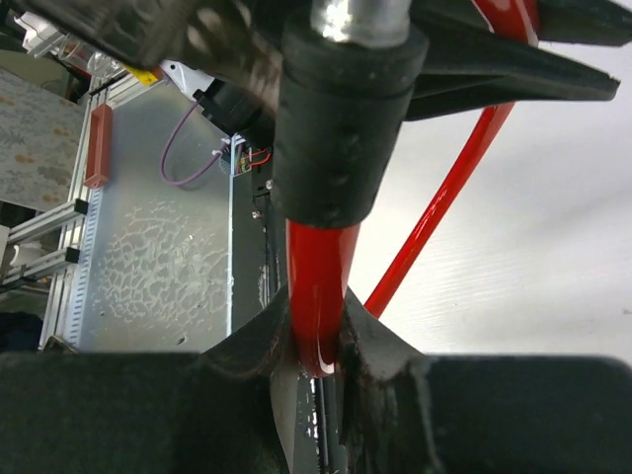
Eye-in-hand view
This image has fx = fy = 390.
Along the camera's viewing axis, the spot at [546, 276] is 367 mm out.
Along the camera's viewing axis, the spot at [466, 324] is 388 mm out.
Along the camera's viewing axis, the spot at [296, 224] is 69 mm out.
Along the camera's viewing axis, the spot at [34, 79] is 2262 mm out.
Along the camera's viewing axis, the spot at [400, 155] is 483 mm out.
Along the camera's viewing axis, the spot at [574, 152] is 388 mm out.
